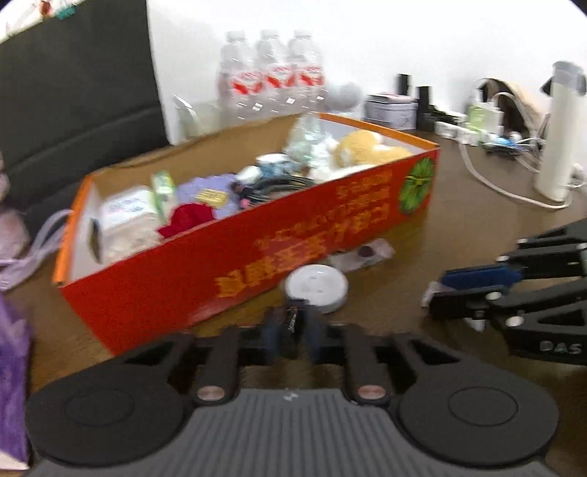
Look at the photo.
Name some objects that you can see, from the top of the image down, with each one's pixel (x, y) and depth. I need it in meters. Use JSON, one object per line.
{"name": "plastic water bottle", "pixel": [306, 58], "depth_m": 0.412}
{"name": "plastic water bottle", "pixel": [273, 60], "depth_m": 0.394}
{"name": "plastic water bottle", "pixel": [240, 82], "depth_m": 0.374}
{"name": "white plastic container", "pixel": [397, 116], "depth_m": 0.531}
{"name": "clear plastic packet", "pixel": [305, 145], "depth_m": 0.338}
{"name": "yellow plush toy", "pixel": [360, 147], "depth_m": 0.265}
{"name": "purple plastic bag", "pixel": [186, 192], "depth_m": 0.302}
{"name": "coiled black cable", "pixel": [259, 192], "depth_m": 0.297}
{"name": "red cloth", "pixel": [185, 217], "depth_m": 0.216}
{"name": "white plastic container", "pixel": [129, 221], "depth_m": 0.213}
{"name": "clear plastic packet", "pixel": [378, 250], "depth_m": 0.213}
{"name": "red cardboard box", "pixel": [195, 275], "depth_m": 0.147}
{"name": "white round button", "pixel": [325, 287], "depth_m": 0.179}

